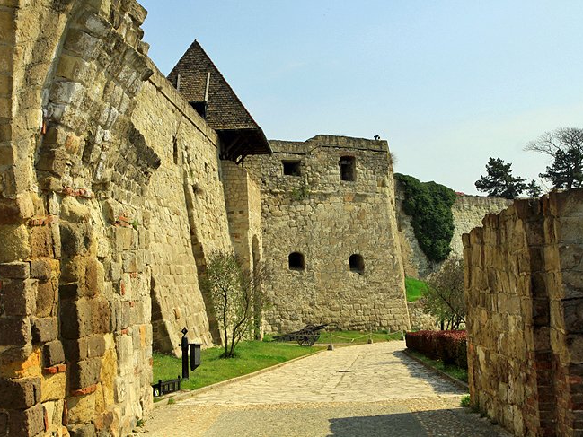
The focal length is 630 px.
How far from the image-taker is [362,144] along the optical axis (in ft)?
98.5

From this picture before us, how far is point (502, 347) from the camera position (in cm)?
716

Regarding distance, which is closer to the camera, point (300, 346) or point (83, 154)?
point (83, 154)

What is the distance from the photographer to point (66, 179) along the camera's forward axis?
5.15 meters

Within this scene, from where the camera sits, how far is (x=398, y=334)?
2860 cm

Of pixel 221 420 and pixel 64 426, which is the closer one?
pixel 64 426

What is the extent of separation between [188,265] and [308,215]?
11.0 m

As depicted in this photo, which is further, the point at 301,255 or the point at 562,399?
the point at 301,255

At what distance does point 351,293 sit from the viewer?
2832cm

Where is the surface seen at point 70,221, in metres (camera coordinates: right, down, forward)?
(-1.84, 0.02, 5.22)

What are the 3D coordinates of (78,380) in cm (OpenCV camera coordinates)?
(-170, 129, 501)

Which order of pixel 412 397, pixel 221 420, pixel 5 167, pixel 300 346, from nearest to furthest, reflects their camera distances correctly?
1. pixel 5 167
2. pixel 221 420
3. pixel 412 397
4. pixel 300 346

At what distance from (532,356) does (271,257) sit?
21.6m

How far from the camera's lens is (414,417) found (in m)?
8.34

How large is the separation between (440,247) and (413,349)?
2043cm

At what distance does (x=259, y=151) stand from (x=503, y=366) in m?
19.5

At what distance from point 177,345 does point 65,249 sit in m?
10.1

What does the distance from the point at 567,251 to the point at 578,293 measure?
1.27 ft

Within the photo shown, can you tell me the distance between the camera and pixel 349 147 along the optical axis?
29807 millimetres

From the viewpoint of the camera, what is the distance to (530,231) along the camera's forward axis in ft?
20.0

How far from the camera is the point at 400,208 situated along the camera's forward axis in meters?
38.1

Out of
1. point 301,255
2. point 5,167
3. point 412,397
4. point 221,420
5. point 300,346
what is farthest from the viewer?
point 301,255

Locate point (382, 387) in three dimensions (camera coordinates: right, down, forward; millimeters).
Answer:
(1719, 3201, 11905)
